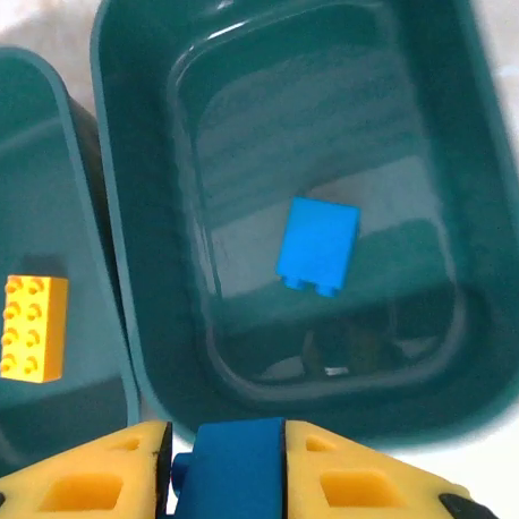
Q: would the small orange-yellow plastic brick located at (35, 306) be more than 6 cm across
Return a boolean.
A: False
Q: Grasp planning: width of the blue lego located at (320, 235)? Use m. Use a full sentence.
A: To grasp the blue lego located at (320, 235), the gripper must open about 0.032 m.
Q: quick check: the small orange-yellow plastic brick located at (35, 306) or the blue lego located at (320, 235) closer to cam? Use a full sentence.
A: Of the small orange-yellow plastic brick located at (35, 306) and the blue lego located at (320, 235), the one in front from the camera's view is the blue lego.
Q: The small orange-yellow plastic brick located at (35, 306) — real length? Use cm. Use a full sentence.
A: Based on the photo, the length of the small orange-yellow plastic brick located at (35, 306) is estimated at 6.4 cm.
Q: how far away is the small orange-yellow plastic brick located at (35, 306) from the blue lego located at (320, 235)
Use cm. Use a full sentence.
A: In the real scene, the blue lego located at (320, 235) and the small orange-yellow plastic brick located at (35, 306) are separated by 17.5 cm, point to point.
